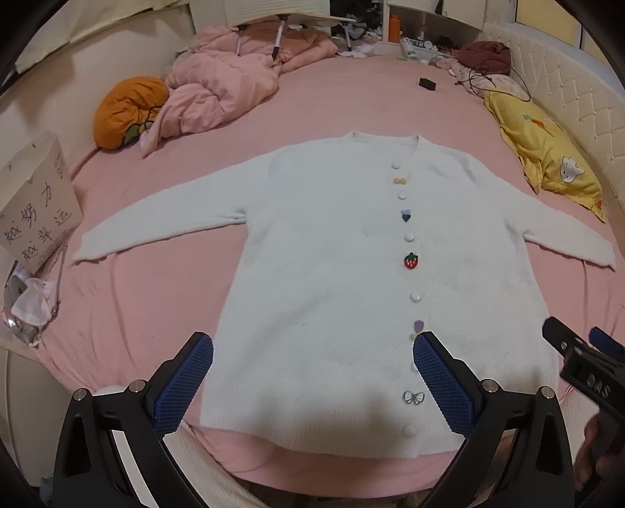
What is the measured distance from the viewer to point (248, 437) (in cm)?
22.1

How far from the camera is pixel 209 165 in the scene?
0.468m

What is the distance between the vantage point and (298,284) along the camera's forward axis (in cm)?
31.0

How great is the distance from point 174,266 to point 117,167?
1.799 feet

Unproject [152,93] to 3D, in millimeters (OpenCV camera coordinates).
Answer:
(-551, -593, 525)

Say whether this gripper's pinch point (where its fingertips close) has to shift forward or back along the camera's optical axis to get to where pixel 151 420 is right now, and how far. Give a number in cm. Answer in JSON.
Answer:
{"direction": "back", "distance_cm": 7.9}

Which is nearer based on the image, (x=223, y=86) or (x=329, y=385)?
(x=329, y=385)

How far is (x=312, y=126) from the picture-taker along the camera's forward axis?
0.516 metres

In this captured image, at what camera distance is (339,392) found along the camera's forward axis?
0.785 feet

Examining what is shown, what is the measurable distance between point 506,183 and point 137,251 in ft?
2.521

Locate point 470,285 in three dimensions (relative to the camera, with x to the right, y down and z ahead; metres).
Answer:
(0.226, 0.028, 0.288)

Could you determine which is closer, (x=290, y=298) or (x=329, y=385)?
(x=329, y=385)

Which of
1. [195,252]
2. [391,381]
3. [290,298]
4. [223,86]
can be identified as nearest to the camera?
[391,381]

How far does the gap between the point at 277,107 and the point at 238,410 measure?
28.68 inches

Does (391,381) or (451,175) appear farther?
(451,175)

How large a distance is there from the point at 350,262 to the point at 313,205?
0.116 metres

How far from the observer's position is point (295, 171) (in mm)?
416

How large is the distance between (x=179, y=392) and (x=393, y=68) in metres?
1.305

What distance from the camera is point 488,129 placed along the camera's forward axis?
52.8 centimetres

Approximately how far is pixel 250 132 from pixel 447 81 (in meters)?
1.001

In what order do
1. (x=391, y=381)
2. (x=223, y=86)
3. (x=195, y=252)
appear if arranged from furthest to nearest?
(x=223, y=86) → (x=195, y=252) → (x=391, y=381)

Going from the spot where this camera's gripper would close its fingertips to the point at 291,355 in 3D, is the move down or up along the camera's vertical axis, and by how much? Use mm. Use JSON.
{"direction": "down", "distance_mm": 69}

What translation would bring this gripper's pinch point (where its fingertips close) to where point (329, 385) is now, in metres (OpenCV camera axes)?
(0.019, 0.098, 0.114)

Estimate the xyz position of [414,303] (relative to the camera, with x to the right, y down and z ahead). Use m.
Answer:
(0.128, 0.047, 0.282)

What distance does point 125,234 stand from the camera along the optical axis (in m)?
0.374

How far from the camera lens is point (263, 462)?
20.7 cm

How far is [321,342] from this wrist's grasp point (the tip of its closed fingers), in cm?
15.2
